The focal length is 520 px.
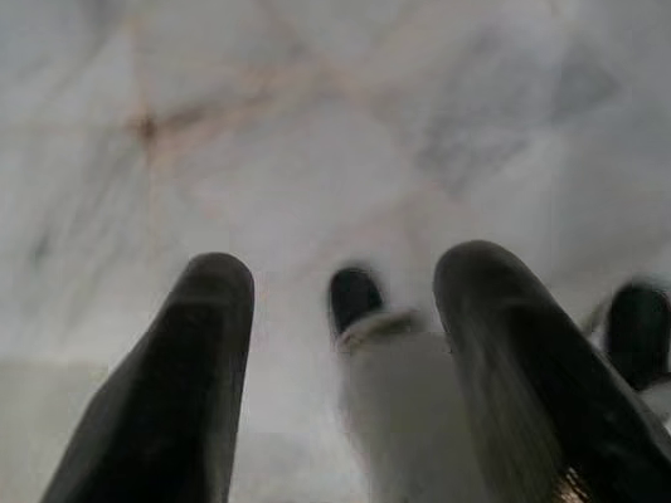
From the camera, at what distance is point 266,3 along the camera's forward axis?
2.122 feet

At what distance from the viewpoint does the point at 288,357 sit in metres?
0.66

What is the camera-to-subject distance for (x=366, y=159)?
0.65 m

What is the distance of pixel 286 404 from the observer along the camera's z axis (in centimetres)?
65.8

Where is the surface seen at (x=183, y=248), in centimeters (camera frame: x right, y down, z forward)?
(-19.9, -0.4, 66.1)

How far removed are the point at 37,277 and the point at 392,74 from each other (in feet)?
1.78

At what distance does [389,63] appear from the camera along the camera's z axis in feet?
2.11

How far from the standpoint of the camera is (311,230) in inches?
25.72

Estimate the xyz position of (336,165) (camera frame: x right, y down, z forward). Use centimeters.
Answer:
(0.1, -10.9, 65.0)

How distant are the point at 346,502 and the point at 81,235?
49.5 cm

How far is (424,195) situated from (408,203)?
0.073ft

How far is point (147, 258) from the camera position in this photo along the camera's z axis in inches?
26.13

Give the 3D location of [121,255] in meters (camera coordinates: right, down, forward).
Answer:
(-0.284, 0.006, 0.666)

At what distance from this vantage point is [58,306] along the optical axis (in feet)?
2.21

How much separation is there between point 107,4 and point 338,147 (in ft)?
1.20

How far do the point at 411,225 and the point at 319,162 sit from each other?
5.54 inches

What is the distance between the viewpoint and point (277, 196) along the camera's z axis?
2.143 feet

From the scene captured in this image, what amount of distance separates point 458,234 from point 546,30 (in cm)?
27.4
